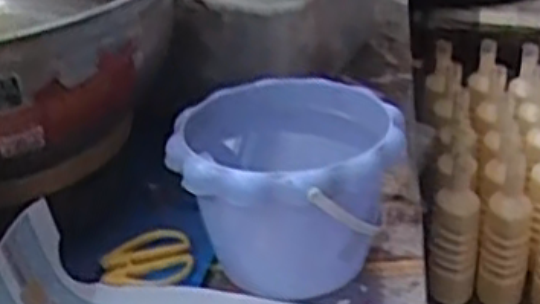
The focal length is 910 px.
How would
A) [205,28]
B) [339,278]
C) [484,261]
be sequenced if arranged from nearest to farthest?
1. [339,278]
2. [205,28]
3. [484,261]

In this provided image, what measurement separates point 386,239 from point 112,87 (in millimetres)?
231

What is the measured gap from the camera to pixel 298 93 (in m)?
0.665

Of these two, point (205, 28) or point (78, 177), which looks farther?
point (205, 28)

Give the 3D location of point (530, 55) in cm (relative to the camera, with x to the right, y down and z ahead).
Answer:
(56.4, -20.9, 194.5)

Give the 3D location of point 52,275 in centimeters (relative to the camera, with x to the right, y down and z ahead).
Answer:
(-14.0, 8.0, 59.3)

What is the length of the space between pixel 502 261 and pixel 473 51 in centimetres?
68.4

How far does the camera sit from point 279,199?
542 mm

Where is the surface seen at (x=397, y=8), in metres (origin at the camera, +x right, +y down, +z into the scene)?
(0.160, -0.179, 1.134)

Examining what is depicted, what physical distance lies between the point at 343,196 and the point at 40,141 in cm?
19.4

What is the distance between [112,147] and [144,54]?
69 mm

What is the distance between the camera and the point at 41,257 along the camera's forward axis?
585mm

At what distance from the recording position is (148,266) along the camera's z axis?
0.642 metres

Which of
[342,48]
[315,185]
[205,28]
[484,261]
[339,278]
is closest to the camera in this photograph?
[315,185]

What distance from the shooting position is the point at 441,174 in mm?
1496

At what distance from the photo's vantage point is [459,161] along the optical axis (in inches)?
57.31

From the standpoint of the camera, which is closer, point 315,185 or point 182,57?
point 315,185

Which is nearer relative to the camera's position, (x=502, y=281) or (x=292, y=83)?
(x=292, y=83)

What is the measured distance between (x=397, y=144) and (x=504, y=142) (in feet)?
3.306

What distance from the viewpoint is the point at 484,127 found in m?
1.686

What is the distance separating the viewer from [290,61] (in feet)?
2.559

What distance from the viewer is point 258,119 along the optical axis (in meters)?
0.679

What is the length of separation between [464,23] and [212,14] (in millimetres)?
1376
